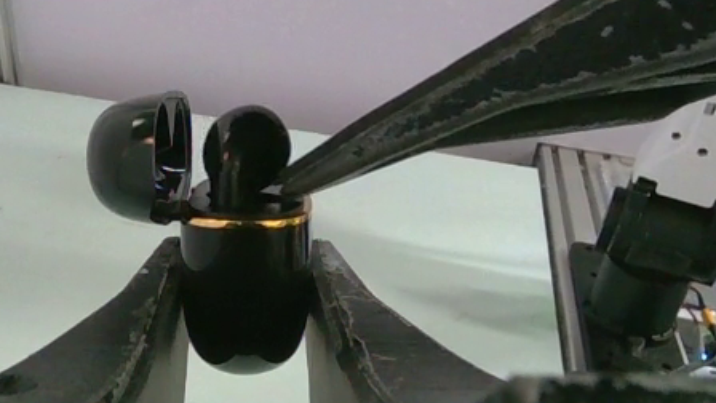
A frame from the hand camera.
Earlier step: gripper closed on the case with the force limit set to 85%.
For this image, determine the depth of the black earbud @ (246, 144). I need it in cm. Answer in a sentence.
The depth of the black earbud @ (246, 144) is 11.5 cm.
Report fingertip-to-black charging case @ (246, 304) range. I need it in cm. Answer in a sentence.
The black charging case @ (246, 304) is located 3.6 cm from the end effector's fingertips.
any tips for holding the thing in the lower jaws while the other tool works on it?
Keep a steady, moderate grip on its sides so the glossy body doesn't slip, and stay clear of the open lid.
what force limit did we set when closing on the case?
The force limit was set to 85%.
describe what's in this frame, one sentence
Two dark, worn gripper fingers hold a glossy black earbud case with its lid open while another dark tool tip reaches in at the earbud, over a pale surface with robot hardware at right.
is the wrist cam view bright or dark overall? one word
Bright
